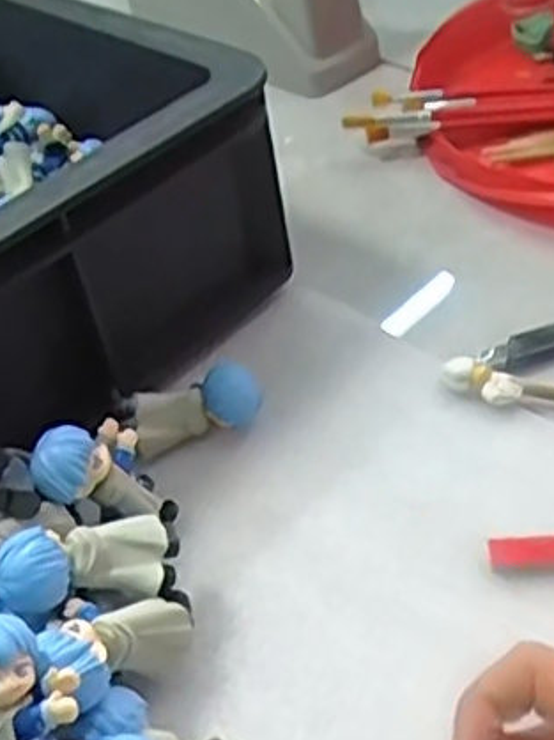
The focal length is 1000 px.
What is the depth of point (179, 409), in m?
0.428
